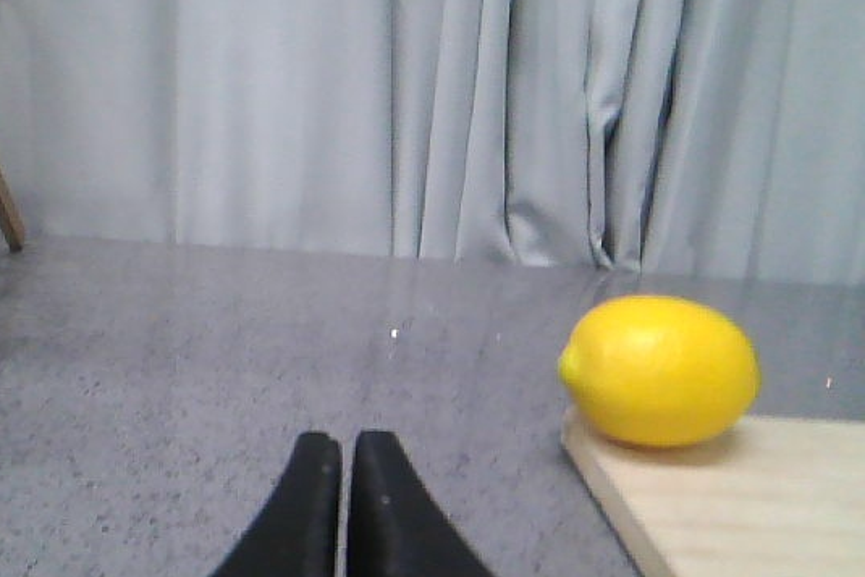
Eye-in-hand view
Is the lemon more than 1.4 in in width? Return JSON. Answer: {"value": true}
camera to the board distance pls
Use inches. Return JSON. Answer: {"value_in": 11.8}
